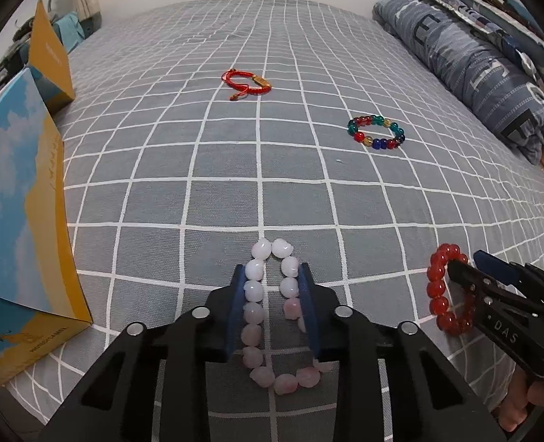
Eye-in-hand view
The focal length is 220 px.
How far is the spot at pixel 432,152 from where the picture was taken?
Its depth is about 0.203 metres.

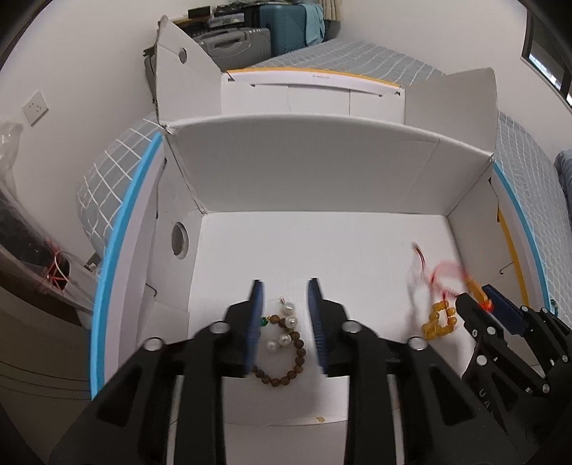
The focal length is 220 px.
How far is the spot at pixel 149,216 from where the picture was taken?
Its depth is about 0.130 metres.

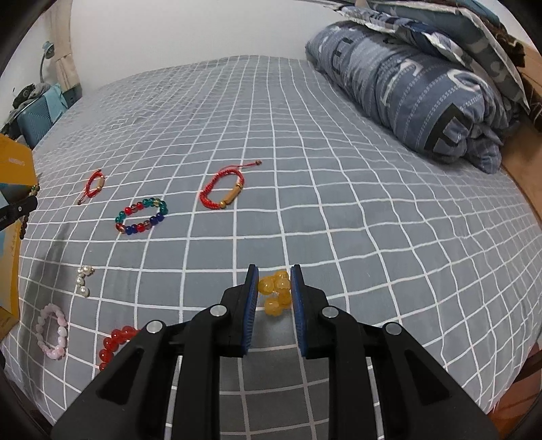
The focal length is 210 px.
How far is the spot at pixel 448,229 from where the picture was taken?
Its depth is about 0.218 metres.

